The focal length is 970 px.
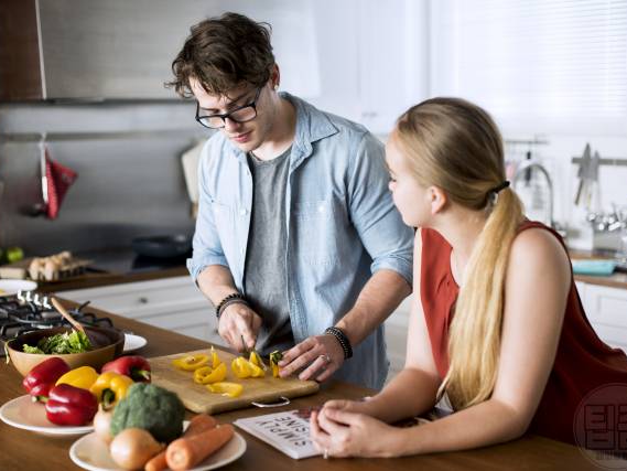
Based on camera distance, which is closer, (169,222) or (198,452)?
(198,452)

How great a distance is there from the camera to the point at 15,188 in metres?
4.50

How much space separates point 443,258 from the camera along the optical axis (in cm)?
206

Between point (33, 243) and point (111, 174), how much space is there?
0.53 meters

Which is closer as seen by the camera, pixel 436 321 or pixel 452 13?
pixel 436 321

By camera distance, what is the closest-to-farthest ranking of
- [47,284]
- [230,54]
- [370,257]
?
1. [230,54]
2. [370,257]
3. [47,284]

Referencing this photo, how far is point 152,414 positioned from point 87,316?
1406mm

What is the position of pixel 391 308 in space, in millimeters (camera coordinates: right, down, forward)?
(204, 190, 2544)

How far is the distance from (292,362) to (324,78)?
3.08 metres

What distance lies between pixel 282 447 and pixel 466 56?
139 inches

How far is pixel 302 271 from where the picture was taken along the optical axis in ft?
8.82

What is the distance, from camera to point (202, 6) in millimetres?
4568

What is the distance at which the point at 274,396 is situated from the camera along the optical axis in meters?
2.08

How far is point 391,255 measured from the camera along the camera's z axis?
2.59 meters

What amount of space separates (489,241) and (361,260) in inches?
37.3

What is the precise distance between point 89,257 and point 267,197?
2193 millimetres

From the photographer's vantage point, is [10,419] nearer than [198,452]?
No

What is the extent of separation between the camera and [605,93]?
172 inches

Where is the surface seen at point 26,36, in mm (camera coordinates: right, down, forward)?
(-1217, -843, 4131)

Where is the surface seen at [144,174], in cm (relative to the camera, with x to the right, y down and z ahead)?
(-86, -31, 495)

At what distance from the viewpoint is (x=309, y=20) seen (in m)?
4.77

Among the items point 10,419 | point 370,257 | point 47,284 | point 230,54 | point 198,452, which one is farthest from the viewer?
point 47,284

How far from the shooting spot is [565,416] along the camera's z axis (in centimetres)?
194
